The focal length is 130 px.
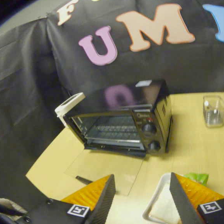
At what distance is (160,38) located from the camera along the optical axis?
53.7 cm

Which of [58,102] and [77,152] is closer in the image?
[77,152]

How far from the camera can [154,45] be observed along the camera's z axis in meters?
0.583

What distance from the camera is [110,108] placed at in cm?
34.0

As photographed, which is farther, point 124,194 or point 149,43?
point 149,43

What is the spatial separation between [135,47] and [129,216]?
858 mm

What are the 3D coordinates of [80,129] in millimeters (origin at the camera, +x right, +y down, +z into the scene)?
(-127, 75, 488)

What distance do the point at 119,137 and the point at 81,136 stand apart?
153 millimetres

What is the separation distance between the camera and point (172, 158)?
0.334 m

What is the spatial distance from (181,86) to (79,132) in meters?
0.622

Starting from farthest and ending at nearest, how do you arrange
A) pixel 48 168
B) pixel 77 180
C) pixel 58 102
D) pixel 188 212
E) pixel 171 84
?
pixel 58 102
pixel 171 84
pixel 48 168
pixel 77 180
pixel 188 212

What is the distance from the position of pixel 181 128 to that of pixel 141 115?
0.836 ft

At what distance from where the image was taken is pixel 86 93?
1076 mm

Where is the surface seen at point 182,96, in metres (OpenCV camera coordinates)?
(0.404, -0.117, 0.660)

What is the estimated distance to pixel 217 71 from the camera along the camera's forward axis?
480 mm

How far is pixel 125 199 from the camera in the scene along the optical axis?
0.880 feet

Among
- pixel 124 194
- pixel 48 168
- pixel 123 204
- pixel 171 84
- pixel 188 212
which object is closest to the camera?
pixel 188 212

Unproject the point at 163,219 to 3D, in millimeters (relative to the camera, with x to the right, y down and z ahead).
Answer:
(98, 285, 168)

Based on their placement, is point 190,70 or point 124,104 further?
point 190,70

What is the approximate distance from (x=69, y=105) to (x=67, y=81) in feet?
1.472

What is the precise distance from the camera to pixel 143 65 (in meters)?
0.700

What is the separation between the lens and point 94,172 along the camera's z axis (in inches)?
15.98

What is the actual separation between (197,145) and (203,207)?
36.9cm
